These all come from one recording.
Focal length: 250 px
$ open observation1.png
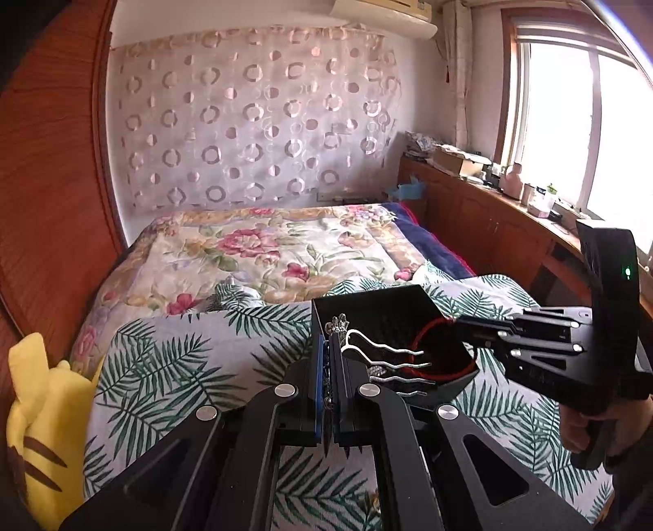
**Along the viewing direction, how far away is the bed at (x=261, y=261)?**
Approx. 90.5 centimeters

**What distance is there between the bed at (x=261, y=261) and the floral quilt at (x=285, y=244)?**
Approx. 16.3 centimeters

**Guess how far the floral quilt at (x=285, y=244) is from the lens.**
Approx. 103.0 centimeters

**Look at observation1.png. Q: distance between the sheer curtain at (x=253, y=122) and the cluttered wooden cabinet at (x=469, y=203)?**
Approx. 162.7 centimeters

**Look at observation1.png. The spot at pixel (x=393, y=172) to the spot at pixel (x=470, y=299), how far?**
Approx. 201.4 centimeters

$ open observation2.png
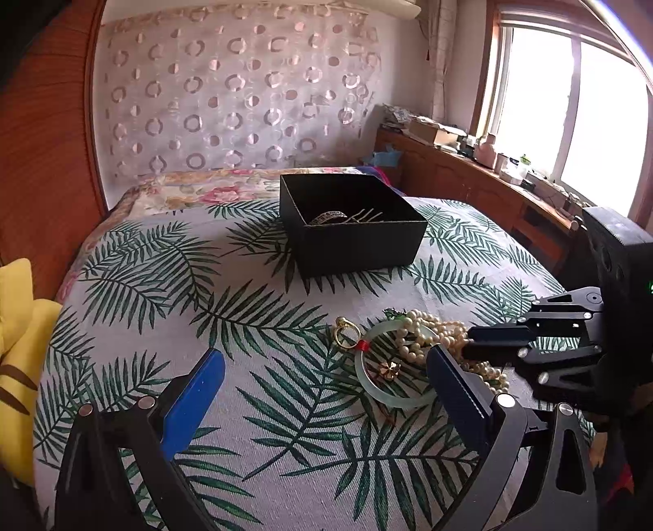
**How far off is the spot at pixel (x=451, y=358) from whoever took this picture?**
Approx. 9.2 centimeters

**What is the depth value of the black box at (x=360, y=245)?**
Approx. 22.6 centimeters

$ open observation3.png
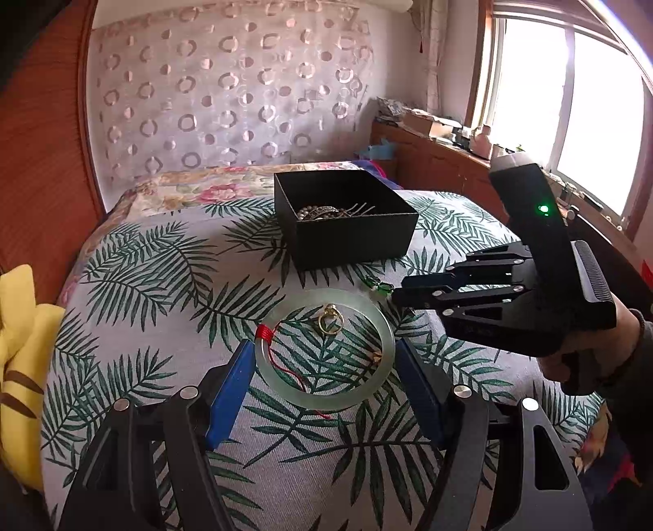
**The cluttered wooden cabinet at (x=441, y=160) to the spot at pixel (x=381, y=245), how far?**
Approx. 157.3 centimeters

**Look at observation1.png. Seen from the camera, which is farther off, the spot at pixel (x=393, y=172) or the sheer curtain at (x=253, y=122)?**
The spot at pixel (x=393, y=172)

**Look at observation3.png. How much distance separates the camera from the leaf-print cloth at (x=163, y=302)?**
Approx. 19.4 centimeters

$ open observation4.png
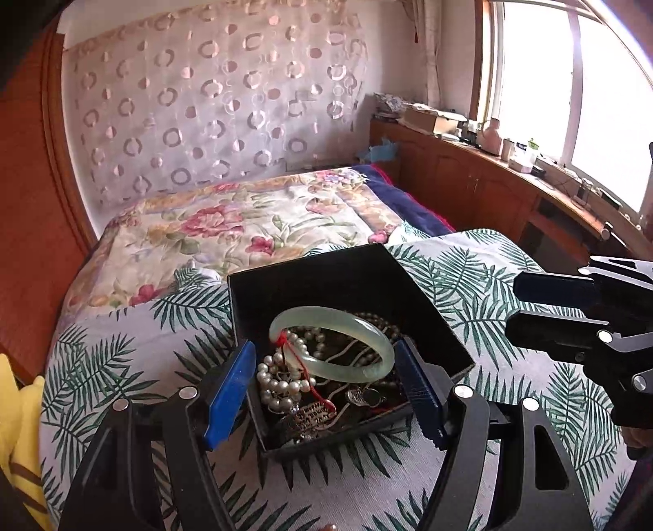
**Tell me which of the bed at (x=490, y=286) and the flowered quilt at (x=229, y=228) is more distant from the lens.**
The flowered quilt

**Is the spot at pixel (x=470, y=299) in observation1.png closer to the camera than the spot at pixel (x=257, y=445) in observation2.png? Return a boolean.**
False

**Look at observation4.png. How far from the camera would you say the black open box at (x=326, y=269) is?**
Approx. 19.9 centimeters

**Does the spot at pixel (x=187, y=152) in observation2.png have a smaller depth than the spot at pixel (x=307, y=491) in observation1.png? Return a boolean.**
False

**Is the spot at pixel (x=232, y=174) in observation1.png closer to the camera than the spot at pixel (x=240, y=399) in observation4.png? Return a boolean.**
False

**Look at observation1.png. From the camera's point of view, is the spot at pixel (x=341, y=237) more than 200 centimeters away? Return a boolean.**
False

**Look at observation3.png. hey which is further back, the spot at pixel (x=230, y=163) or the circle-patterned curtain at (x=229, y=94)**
The spot at pixel (x=230, y=163)

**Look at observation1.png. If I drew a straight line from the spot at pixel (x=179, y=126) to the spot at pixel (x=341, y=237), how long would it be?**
Approx. 151.0 centimeters

